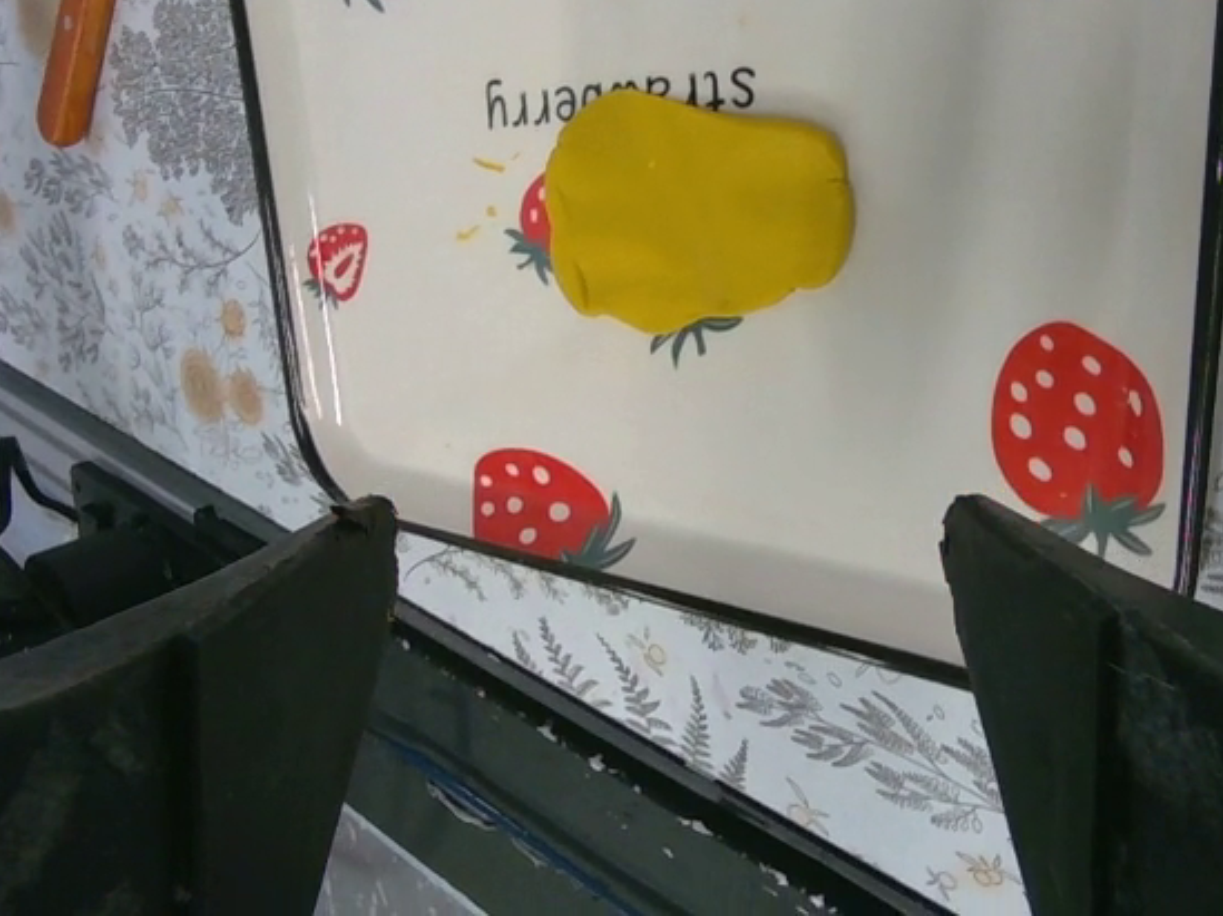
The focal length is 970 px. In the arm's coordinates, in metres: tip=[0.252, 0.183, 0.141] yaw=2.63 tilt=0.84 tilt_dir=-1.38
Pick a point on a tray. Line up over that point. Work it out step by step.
Tray: at (1059, 137)
Where the gripper would land: (974, 348)
Gap right in the image ≈ 0.016 m
Gap up in the image ≈ 0.055 m
Image right, in the arm's axes = (cos(yaw), sin(yaw)) = (cos(2.63), sin(2.63)) = (-0.872, 0.490)
Image up, in the arm's axes = (-sin(yaw), cos(yaw)) = (-0.490, -0.872)
Move = gap right × image right + gap up × image up = 0.016 × (-0.872, 0.490) + 0.055 × (-0.490, -0.872) = (-0.041, -0.040) m
Goal = tip + move = (0.252, 0.183) + (-0.041, -0.040) = (0.211, 0.143) m
Distance to move = √((-0.041)² + (-0.040)²) = 0.057 m
Lined up before the move (within 0.02 m)? 0.057 ≥ 0.02, so no
